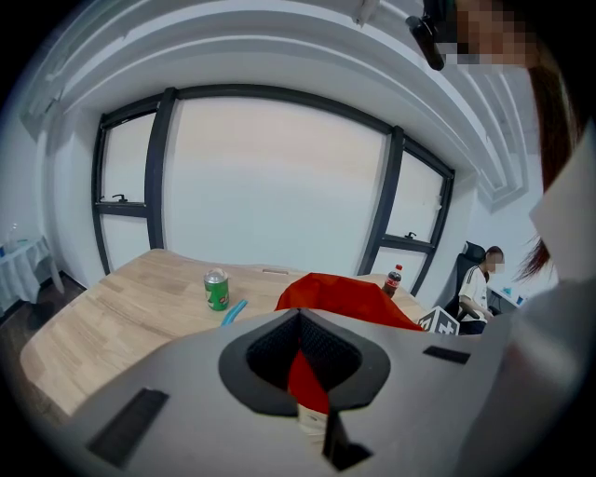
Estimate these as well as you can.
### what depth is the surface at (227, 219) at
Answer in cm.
around 89.1cm

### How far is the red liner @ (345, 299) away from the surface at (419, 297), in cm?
around 181.9cm

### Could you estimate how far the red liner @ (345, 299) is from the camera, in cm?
around 20.0cm

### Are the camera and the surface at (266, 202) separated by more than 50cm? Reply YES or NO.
YES

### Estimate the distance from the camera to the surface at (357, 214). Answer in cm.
around 100.0cm

